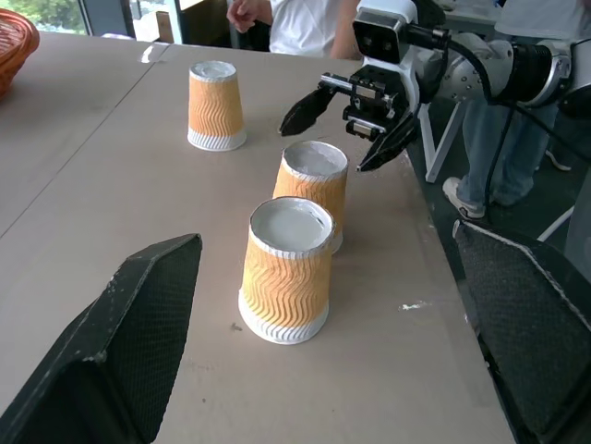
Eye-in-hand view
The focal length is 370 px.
The depth of the surface at (219, 222) is 35.3cm.
For the surface at (232, 131) versus the surface at (226, 334), the deeper object is the surface at (232, 131).
The camera sees the surface at (295, 288) at a depth of 23.8cm.
The distance from the camera to the surface at (497, 314) is 7.5cm.
Of the surface at (387, 349) and the surface at (526, 326), the camera is closer to the surface at (526, 326).
The segment joining the surface at (219, 222) and the surface at (497, 314) has a length of 30.1cm.
